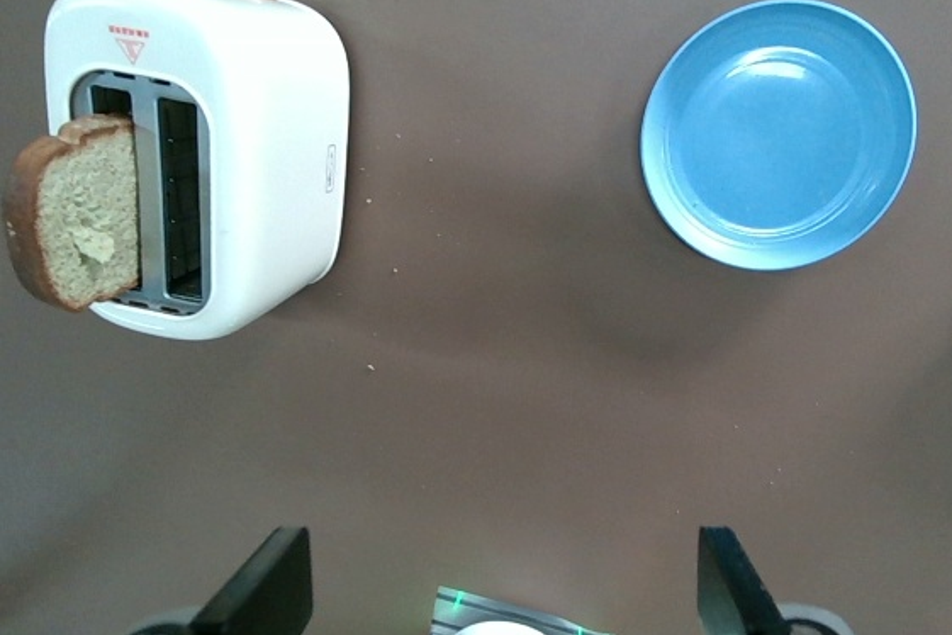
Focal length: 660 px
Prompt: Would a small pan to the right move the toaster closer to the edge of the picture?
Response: Yes

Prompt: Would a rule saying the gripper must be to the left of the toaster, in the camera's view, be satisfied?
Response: No

